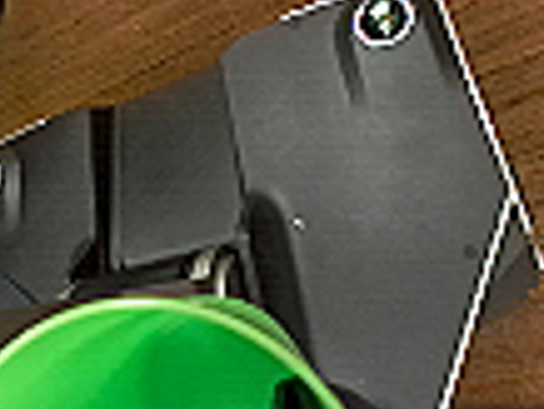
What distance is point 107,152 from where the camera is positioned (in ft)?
1.882

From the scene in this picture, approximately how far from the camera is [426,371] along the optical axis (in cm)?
37.1

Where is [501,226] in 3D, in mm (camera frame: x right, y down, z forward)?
(184, 18, 377)

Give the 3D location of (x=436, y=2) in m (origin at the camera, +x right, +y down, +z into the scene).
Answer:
(0.154, -0.191, 0.433)

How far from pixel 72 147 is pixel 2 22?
0.553 meters

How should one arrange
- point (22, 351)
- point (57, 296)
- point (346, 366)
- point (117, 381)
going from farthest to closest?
point (57, 296), point (346, 366), point (117, 381), point (22, 351)

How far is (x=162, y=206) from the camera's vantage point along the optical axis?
20.98 inches

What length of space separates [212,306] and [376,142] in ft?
1.100

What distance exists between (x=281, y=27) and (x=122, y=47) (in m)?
0.332

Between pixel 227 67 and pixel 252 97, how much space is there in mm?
52

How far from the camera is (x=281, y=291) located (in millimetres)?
415

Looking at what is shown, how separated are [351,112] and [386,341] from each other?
8.33 inches

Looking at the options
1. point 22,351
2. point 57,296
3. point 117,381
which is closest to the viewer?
point 22,351

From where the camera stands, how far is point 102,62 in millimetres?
716

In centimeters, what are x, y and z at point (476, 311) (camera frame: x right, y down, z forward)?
(15.9, 8.4, 36.3)

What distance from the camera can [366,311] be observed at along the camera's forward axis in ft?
1.292

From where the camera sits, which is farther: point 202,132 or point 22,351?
point 202,132

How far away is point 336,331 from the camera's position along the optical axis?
1.303ft

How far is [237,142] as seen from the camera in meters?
0.475

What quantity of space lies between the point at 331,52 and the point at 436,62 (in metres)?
0.100

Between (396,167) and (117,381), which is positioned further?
(396,167)

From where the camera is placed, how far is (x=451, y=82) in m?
0.413

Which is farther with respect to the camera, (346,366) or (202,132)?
(202,132)
